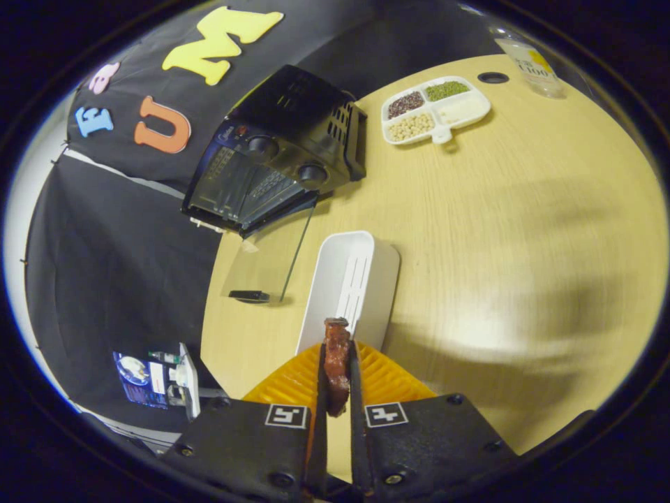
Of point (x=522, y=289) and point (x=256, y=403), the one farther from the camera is point (x=522, y=289).
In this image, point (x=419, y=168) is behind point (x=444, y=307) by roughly 0.068 m.
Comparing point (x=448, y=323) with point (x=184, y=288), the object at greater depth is point (x=184, y=288).
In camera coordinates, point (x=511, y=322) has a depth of 0.119 m.
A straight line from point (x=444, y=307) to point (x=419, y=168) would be 0.179 m long.
